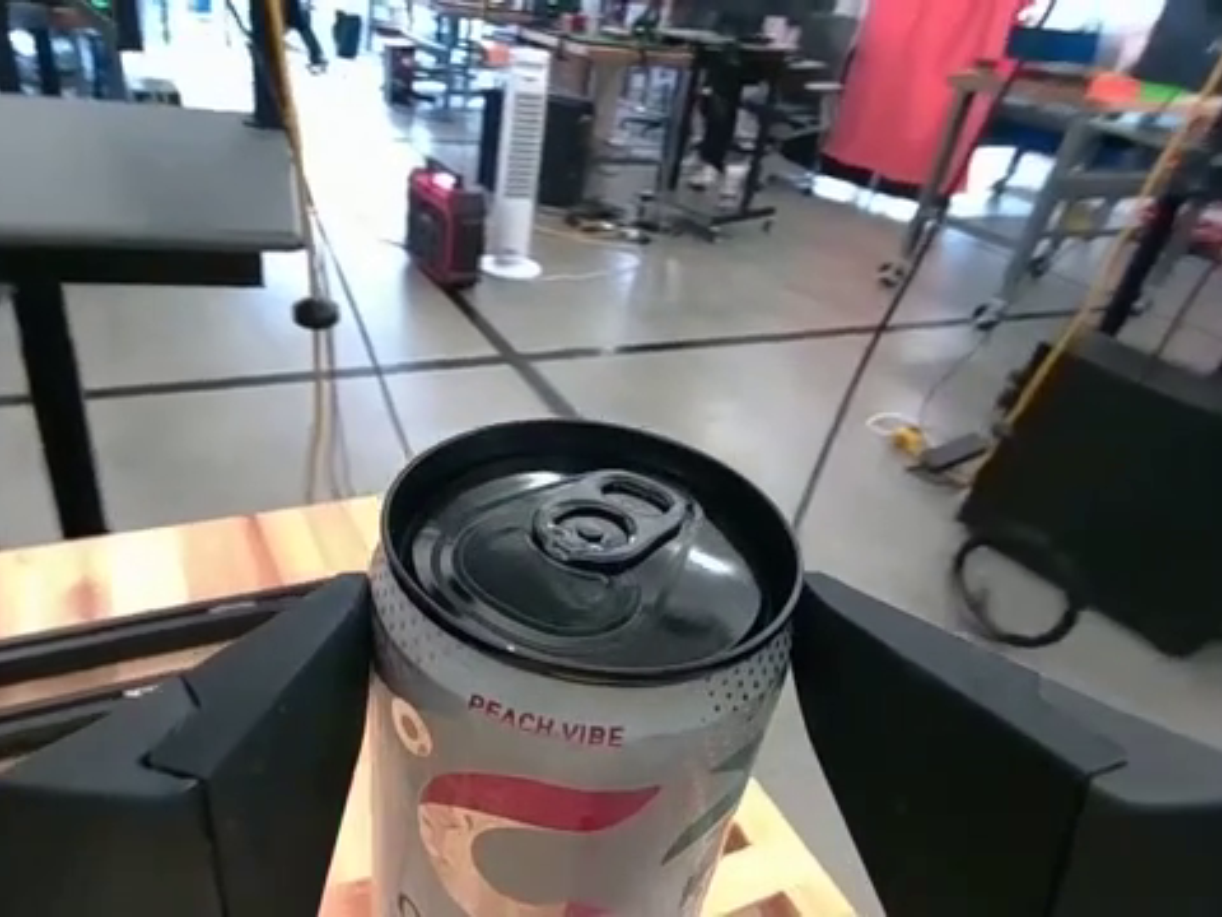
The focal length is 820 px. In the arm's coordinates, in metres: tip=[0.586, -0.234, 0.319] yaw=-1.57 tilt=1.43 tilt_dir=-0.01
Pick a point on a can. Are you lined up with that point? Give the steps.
Can: at (589, 561)
Spot straight below the gripper: (591, 603)
Error right in the image ~ -0.002 m
Error up in the image ~ -0.003 m
Image right, in the arm's axes = (cos(yaw), sin(yaw)) = (cos(-1.57), sin(-1.57)) = (0.001, -1.000)
Image up, in the arm's axes = (-sin(yaw), cos(yaw)) = (1.000, 0.001)
Move = error right * image right + error up * image up = -0.002 * (0.001, -1.000) + (-0.003) * (1.000, 0.001) = (-0.003, 0.002) m
Goal = tip + move = (0.586, -0.234) + (-0.003, 0.002) = (0.583, -0.232) m
Distance to move = sqrt((-0.003)**2 + 0.002**2) = 0.004 m
Lined up (within 0.02 m)? 0.004 < 0.02, so yes
